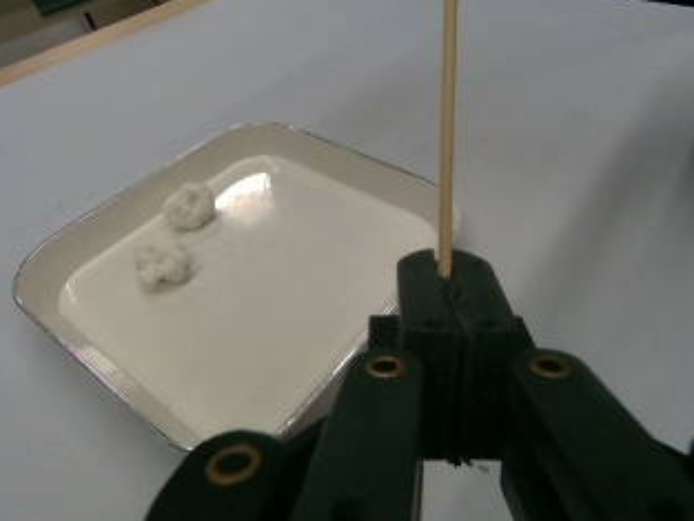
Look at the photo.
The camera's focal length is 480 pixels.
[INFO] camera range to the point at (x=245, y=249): 231mm
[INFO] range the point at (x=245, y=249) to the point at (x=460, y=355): 168mm
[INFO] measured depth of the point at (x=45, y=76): 392mm
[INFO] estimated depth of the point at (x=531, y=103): 297mm
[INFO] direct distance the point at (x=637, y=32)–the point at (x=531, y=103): 140mm
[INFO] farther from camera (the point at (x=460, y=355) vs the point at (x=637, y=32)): The point at (x=637, y=32)
